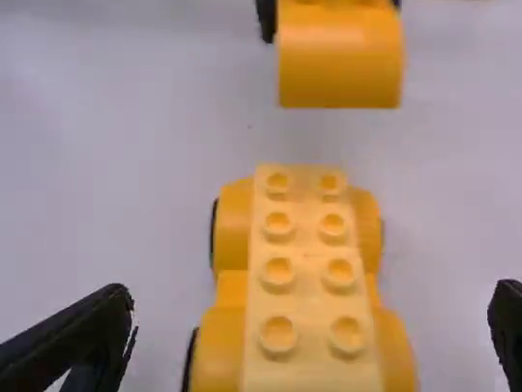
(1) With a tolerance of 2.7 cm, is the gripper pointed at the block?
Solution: No
